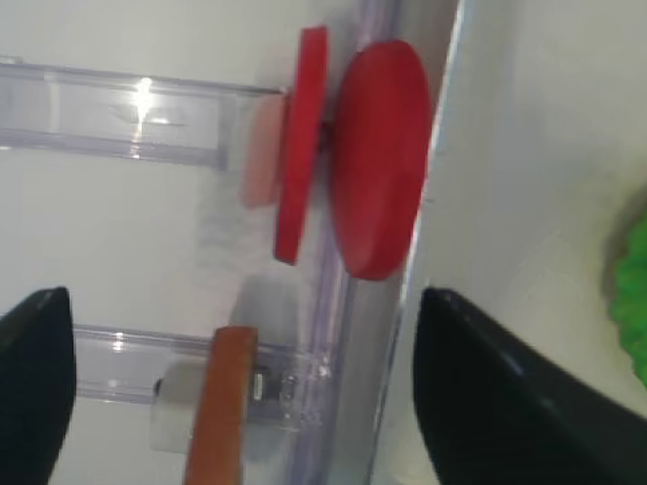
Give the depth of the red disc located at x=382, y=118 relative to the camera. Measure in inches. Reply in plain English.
It's roughly 7.7 inches from the lens.

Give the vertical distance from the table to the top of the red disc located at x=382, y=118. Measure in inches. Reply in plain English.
It reaches 3.3 inches.

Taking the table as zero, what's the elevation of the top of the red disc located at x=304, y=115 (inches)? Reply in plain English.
It reaches 3.4 inches.

